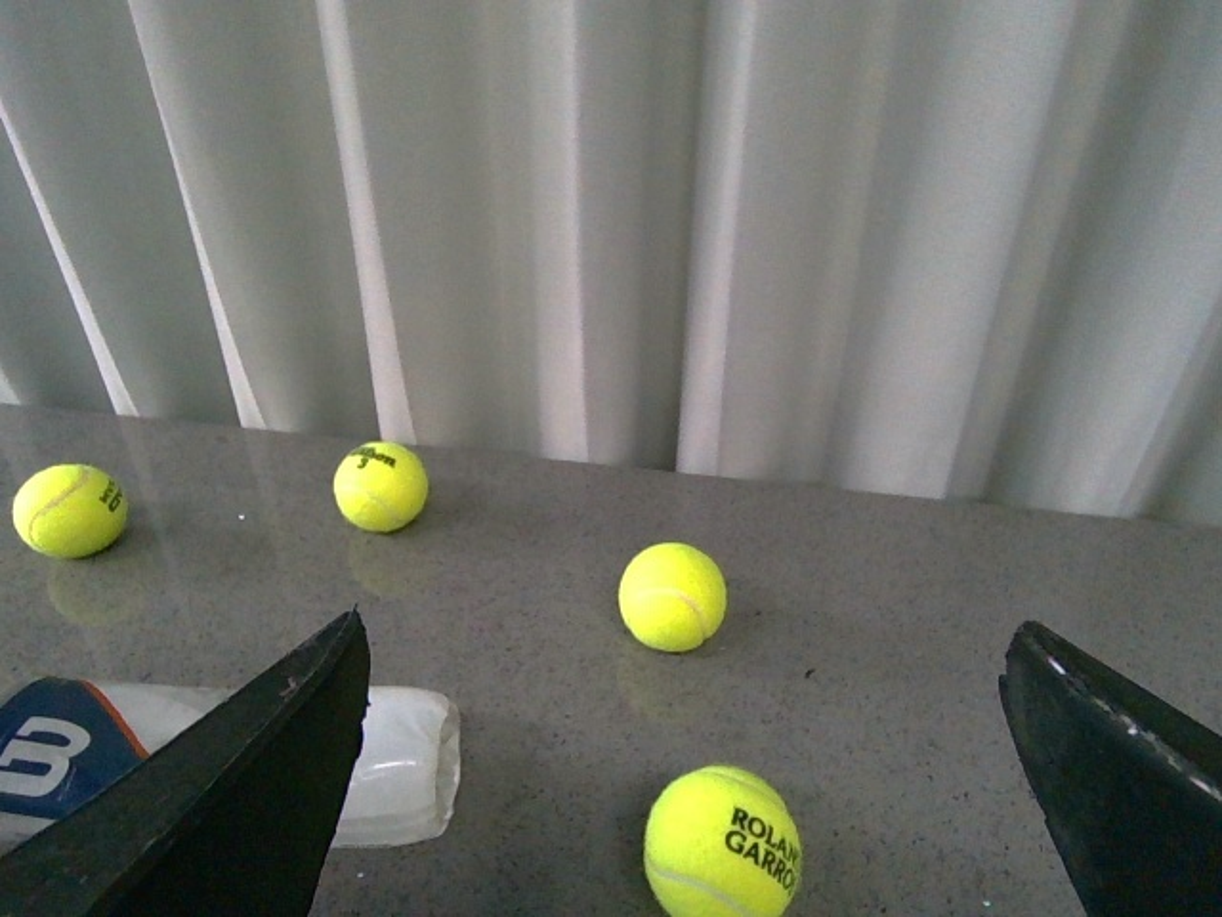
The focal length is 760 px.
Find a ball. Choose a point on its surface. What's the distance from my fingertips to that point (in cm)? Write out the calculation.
Where the fingertips would meet: pixel (671, 638), depth ≈ 10.0 cm
Ball: pixel (722, 849), depth ≈ 31.5 cm
Ahead = object depth − fingertip depth = 31.5 − 10.0 = 21.5 cm
Right of the fingertips ≈ 3.8 cm
Down from the fingertips ≈ 13.6 cm
Straight-line distance = √(ahead² + right² + down²) = √(21.5² + 3.8² + 13.6²) = 25.7 cm
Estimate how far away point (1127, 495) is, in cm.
63.7
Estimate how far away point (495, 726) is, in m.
0.433
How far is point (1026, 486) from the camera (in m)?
0.672
